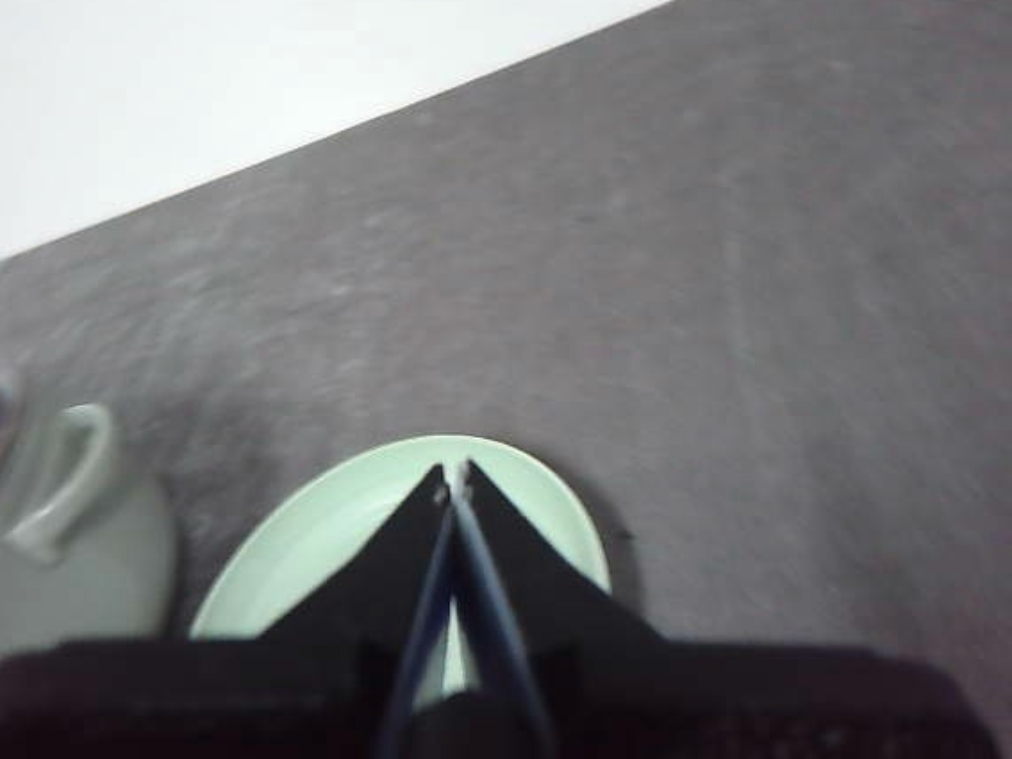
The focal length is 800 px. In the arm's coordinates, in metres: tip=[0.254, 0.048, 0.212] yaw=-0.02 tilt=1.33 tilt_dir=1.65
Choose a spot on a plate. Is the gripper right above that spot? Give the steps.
Plate: at (318, 554)
Going straight down, the gripper lands: below the image
Gap right in the image: about -0.146 m
Gap up in the image: about 0.167 m
Image right, in the arm's axes = (cos(yaw), sin(yaw)) = (cos(-0.02), sin(-0.02)) = (1.000, -0.020)
Image up, in the arm's axes = (-sin(yaw), cos(yaw)) = (0.020, 1.000)
Move = gap right * image right + gap up * image up = -0.146 * (1.000, -0.020) + 0.167 * (0.020, 1.000) = (-0.143, 0.170) m
New position = tip + move = (0.254, 0.048) + (-0.143, 0.170) = (0.111, 0.218) m
Length of the move = sqrt((-0.143)^2 + 0.170^2) = 0.222 m
Lined up (within 0.02 m)? 0.222 >= 0.02, so no
